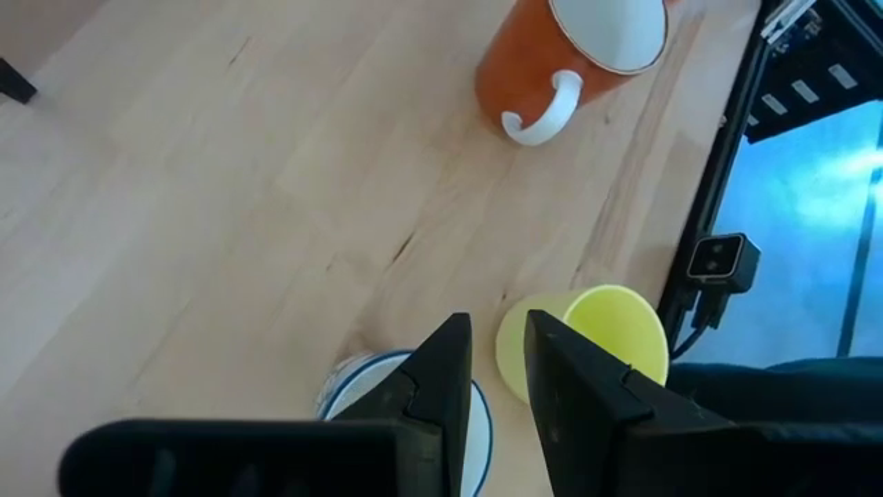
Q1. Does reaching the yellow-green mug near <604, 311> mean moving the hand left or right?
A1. right

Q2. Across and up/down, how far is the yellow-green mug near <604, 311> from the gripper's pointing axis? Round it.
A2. 9 cm right; 8 cm down

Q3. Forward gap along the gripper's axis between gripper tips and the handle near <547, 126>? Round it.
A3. approximately 19 cm

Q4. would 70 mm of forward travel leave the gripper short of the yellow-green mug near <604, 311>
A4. yes

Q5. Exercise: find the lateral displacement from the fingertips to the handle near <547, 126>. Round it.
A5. 5 cm right

